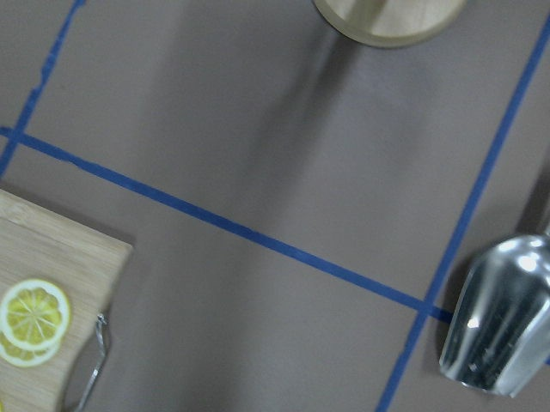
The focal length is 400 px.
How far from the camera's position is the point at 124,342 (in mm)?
353

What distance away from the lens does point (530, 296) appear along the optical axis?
329mm

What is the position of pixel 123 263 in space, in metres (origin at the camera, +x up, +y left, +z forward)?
(-0.051, 0.132, 0.343)

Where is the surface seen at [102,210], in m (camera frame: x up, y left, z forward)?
(-0.005, 0.155, 0.356)

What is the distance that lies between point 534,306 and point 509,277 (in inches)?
1.30

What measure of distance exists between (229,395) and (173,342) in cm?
6.9

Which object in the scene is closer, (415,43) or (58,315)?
(58,315)

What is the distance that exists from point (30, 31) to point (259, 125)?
0.225 meters

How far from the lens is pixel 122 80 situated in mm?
359

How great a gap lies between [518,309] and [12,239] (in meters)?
0.431

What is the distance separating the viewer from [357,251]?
1.172 ft

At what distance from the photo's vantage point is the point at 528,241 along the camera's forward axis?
0.319 m

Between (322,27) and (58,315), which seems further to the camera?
(322,27)

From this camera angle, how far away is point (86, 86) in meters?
0.358

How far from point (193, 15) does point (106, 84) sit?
101mm

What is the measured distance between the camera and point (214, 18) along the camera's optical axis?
1.183ft

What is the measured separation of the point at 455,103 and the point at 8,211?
0.404 meters

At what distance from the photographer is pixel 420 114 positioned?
36.0cm

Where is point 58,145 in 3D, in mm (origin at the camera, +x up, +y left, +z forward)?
(53, 195, 357)

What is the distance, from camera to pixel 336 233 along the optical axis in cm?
35.8
